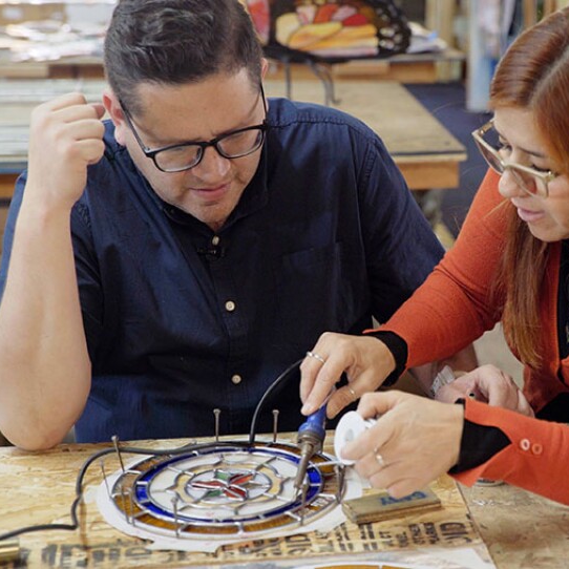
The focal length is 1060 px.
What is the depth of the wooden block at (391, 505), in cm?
128.2
